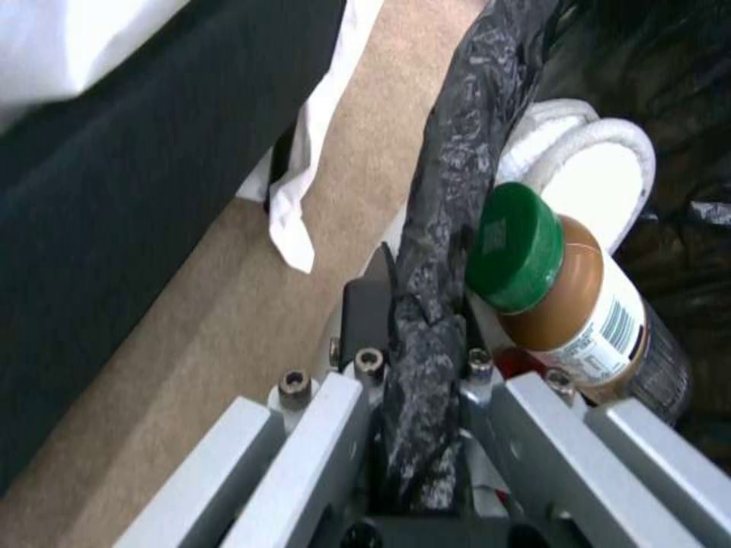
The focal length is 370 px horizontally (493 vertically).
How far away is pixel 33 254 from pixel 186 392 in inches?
11.67

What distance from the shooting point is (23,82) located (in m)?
0.124

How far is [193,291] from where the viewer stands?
461 millimetres

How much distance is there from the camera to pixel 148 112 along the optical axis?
0.175 m

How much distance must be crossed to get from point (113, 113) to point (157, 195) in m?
0.056

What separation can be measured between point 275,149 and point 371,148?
221mm

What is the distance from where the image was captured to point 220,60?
20.8 centimetres

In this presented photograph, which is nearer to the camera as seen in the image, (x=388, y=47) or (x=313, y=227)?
(x=313, y=227)

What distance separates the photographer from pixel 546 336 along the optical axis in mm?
165

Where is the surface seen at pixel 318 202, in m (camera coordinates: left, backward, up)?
(0.069, -0.569, 0.081)

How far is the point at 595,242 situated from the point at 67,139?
22.0 cm

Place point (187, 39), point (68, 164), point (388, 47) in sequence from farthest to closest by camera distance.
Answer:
point (388, 47), point (187, 39), point (68, 164)

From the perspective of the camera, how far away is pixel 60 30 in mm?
123

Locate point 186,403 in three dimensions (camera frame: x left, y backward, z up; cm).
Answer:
(19.9, -41.7, -10.9)

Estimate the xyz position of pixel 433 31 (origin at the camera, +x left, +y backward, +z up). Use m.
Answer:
(-0.157, -0.836, 0.409)

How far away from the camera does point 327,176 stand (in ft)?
1.940

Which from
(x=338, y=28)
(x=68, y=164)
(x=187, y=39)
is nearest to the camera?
(x=68, y=164)

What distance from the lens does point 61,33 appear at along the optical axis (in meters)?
0.124

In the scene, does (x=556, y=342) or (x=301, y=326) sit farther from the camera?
(x=301, y=326)

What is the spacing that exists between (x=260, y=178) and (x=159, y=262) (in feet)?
0.916

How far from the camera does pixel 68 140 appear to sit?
0.144 meters

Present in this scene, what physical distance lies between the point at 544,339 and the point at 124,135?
20.1cm

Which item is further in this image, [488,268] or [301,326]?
[301,326]
